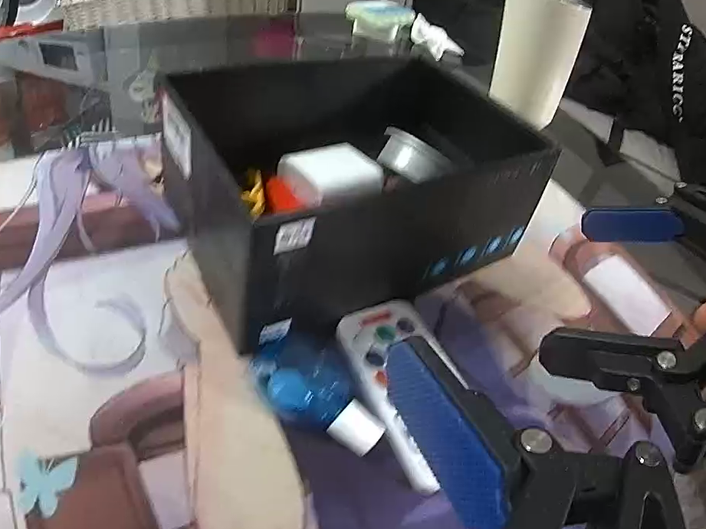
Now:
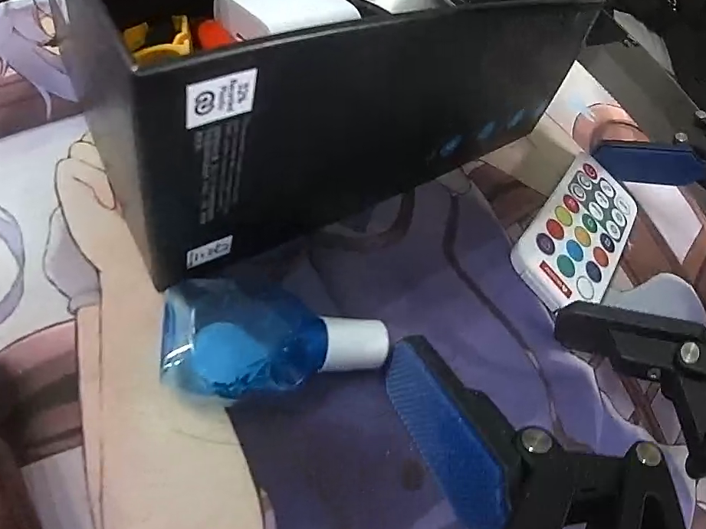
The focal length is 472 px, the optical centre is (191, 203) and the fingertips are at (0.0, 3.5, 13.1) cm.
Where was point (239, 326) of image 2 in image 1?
[294, 372]
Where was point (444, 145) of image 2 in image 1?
[435, 265]
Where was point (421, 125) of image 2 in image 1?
[422, 252]
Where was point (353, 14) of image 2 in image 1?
[377, 178]
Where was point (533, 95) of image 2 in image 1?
[506, 226]
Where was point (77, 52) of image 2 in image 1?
[192, 198]
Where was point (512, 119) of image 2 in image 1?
[491, 245]
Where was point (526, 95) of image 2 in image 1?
[498, 227]
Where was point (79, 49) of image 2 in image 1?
[193, 196]
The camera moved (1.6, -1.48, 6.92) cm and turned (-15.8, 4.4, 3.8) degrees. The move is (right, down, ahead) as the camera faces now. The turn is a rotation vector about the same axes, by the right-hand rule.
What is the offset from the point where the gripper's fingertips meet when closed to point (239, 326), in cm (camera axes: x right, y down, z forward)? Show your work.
Match in image 1: (294, 372)
Lens distortion: too large to triangulate
Depth by eye ≈ 10.3 cm
Right of the camera = (x - centre x) · depth / focal length = (239 - 191) · 10.3 / 472 = 1.0 cm
Down from the camera = (y - centre y) · depth / focal length = (326 - 203) · 10.3 / 472 = 2.7 cm
Offset = (right, down, depth) - fingertips = (1.0, 2.7, 10.3) - (0.0, 3.5, 13.1) = (1.0, -0.8, -2.8) cm
Would the fingertips close on that exact spot? maybe
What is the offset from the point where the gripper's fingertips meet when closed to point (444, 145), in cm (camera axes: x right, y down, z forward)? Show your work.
Match in image 1: (435, 265)
Lens distortion: too large to triangulate
Depth by eye ≈ 13.2 cm
Right of the camera ≈ 8.0 cm
Down from the camera ≈ -1.8 cm
Offset = (right, down, depth) - fingertips = (8.0, -1.8, 13.2) - (0.0, 3.5, 13.1) = (8.0, -5.3, 0.1) cm
Would the fingertips close on that exact spot? no
